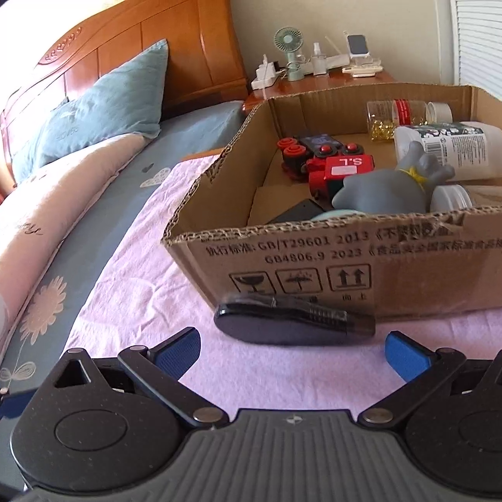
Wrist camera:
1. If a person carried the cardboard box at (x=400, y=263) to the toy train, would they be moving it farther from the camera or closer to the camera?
Farther.
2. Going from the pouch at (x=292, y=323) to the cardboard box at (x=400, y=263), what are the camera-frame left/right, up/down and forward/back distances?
Right by 4.8 cm, up by 3.0 cm and back by 2.0 cm.
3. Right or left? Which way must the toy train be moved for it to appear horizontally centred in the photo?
Left.
